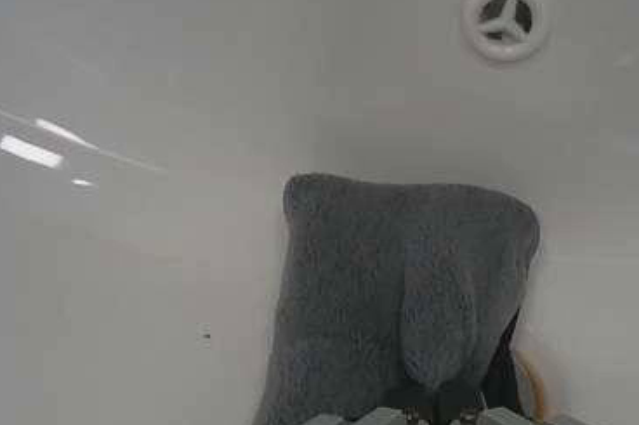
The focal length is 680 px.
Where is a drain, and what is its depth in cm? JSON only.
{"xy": [502, 13], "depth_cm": 22.6}
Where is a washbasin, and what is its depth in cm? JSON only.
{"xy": [120, 26], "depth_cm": 24.2}
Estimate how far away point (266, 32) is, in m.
0.239
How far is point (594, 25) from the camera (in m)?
0.224
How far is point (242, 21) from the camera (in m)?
0.238
